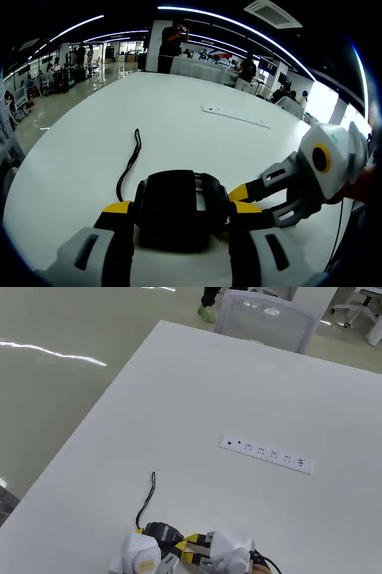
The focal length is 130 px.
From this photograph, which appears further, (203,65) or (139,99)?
(203,65)

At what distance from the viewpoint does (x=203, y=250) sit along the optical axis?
110 mm

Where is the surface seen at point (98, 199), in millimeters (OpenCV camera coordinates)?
(-119, 74, 127)

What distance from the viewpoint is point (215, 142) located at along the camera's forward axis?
272 millimetres

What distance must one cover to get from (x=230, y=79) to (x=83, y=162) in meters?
3.350

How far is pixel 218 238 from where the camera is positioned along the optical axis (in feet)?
0.404

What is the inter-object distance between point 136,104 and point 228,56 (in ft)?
21.526

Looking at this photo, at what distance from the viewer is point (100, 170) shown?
16.2 centimetres

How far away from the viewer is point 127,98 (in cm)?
37.6

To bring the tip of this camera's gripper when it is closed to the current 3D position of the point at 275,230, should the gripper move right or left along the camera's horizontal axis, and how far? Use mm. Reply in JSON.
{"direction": "right", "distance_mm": 50}

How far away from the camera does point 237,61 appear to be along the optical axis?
490.6cm

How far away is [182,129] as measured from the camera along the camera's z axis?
0.286m

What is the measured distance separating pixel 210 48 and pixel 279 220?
6.749 meters

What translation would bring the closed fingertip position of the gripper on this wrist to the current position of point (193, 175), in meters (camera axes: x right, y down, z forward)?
(0.002, -0.036, -0.025)

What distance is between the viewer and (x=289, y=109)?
1023mm

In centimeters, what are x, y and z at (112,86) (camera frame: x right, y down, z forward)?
(-34.8, -27.5, 47.1)

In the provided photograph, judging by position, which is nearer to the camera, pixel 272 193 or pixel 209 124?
pixel 272 193

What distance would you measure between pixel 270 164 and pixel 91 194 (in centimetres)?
35.7

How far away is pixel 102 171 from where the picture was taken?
0.161 metres

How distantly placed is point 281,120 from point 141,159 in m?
0.783

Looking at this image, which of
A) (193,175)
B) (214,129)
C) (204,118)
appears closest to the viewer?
(193,175)

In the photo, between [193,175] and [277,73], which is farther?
[277,73]

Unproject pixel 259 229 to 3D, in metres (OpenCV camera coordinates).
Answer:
(0.044, 0.052, 0.054)

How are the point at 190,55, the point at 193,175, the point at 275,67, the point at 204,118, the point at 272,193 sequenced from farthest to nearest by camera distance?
the point at 190,55
the point at 275,67
the point at 204,118
the point at 272,193
the point at 193,175

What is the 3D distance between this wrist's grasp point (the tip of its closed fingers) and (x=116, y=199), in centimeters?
9.9

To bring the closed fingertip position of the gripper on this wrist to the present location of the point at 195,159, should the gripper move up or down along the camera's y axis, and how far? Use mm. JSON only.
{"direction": "up", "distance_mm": 33}

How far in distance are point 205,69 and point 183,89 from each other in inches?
19.38
